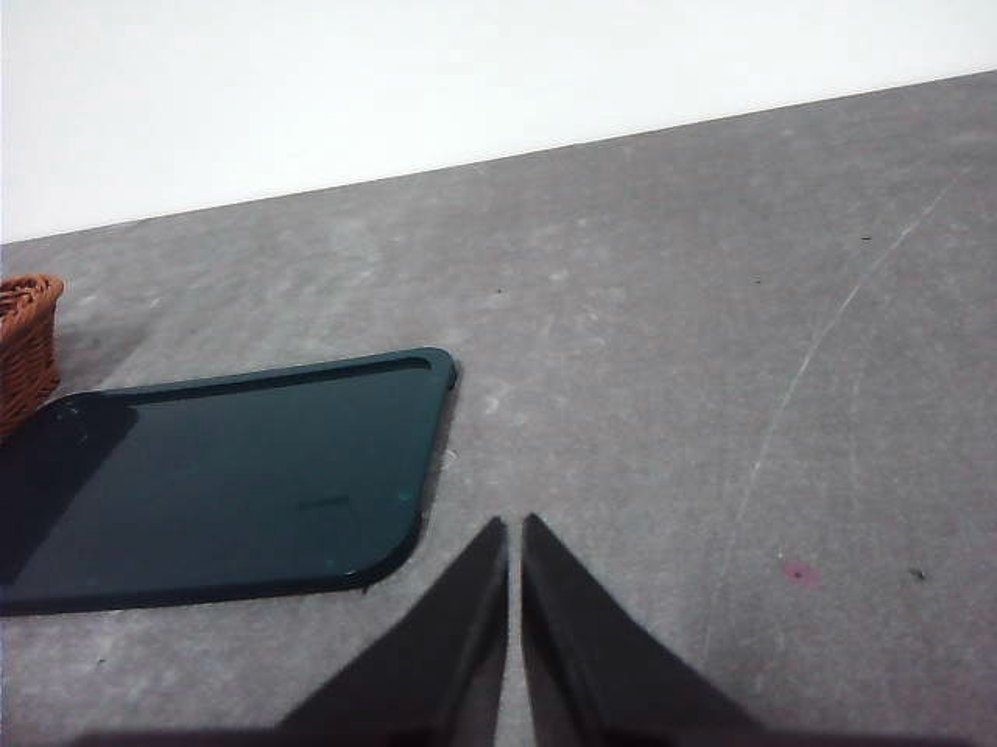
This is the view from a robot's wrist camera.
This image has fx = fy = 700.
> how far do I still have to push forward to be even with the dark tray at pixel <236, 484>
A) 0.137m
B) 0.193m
B)
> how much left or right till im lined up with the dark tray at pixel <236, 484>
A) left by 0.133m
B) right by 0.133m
A)
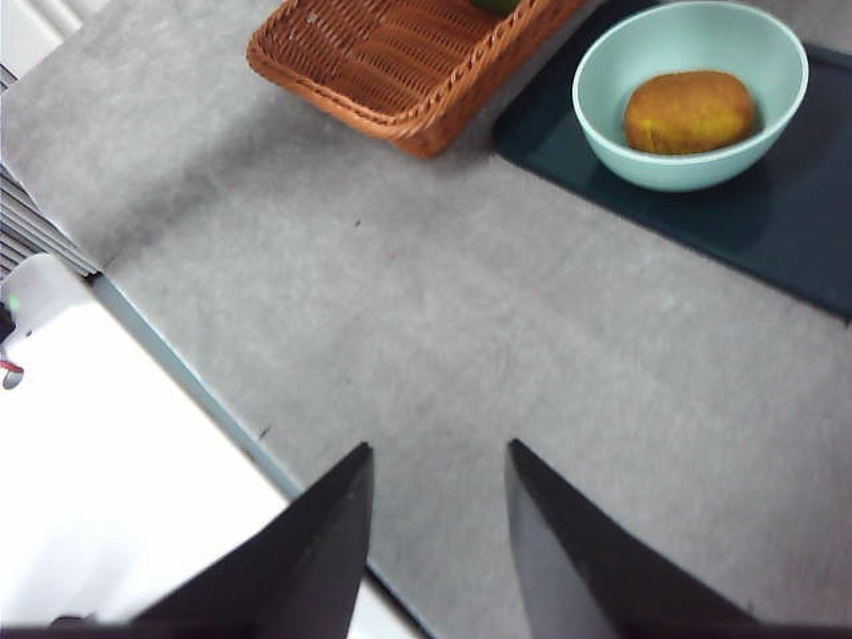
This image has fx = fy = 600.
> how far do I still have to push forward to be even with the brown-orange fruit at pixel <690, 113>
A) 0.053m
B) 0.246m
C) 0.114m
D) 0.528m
B)
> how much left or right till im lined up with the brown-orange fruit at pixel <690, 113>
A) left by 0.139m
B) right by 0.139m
B)
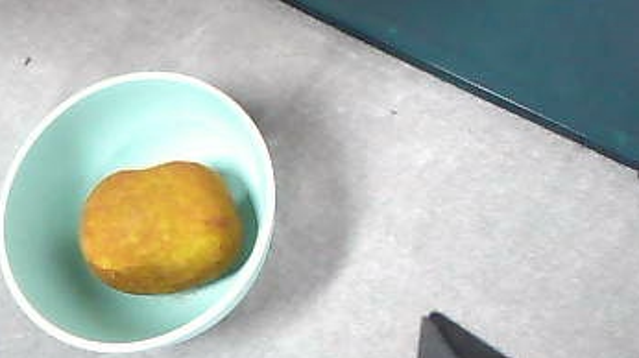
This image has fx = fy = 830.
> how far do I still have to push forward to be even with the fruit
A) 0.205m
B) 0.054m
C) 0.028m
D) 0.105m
A)
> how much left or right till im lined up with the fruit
left by 0.018m
